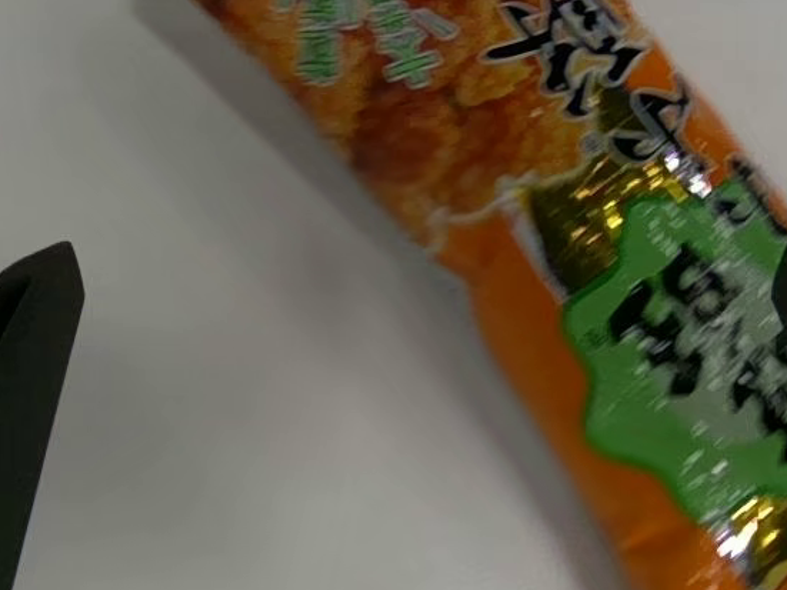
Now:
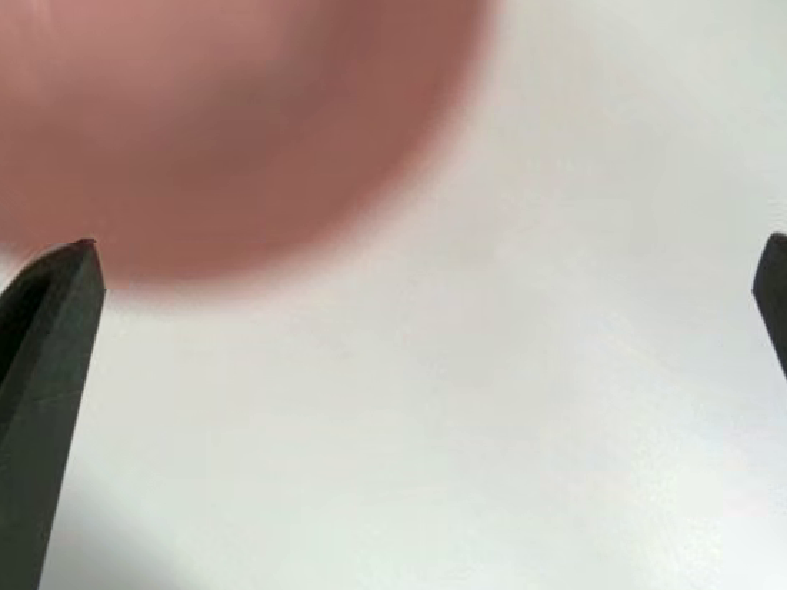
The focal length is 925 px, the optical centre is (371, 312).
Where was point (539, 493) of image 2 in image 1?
out of view
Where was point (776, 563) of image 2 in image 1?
out of view
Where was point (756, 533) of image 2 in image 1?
out of view
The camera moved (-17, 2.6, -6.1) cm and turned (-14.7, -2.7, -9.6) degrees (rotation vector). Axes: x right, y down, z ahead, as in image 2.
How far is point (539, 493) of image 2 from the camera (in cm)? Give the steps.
Match in image 1: out of view, so can't triangulate
Depth by eye ~ 29.0 cm
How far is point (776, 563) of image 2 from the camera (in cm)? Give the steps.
Match in image 1: out of view, so can't triangulate
Depth by eye ~ 29.6 cm
